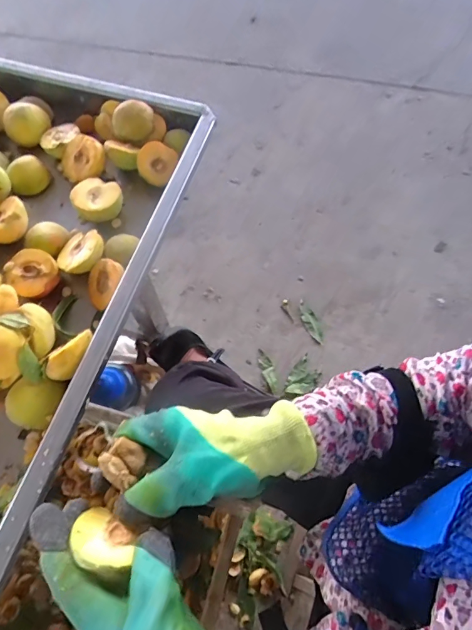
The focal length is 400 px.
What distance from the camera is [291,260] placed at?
101.2cm

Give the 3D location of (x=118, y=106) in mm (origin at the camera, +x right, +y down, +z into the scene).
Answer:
(-167, -296, 566)

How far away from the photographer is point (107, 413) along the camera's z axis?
0.572 m

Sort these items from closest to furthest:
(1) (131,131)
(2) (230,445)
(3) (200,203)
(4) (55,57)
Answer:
(2) (230,445) → (1) (131,131) → (3) (200,203) → (4) (55,57)

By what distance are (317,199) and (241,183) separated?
8.60 inches

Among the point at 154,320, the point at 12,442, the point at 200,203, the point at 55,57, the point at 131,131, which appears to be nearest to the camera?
the point at 12,442

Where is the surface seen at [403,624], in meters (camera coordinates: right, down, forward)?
(0.130, 0.240, 0.311)

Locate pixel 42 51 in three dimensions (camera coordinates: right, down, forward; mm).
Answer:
(-670, -913, 1383)

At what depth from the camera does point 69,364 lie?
42.6 centimetres

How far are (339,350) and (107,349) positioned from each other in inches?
24.46

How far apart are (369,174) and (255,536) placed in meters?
0.998

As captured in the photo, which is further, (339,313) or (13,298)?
(339,313)

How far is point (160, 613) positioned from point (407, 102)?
1.571m

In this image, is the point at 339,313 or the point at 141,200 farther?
the point at 339,313

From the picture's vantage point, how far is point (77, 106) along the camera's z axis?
643 millimetres

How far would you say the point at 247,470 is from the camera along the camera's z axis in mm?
279

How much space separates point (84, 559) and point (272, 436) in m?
0.144

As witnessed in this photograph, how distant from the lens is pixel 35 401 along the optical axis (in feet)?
1.397

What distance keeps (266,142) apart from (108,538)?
111.4 cm

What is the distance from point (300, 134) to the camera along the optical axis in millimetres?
1233

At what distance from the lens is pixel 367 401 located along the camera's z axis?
0.316 m

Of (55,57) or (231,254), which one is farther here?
(55,57)

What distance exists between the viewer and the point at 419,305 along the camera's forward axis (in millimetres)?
972
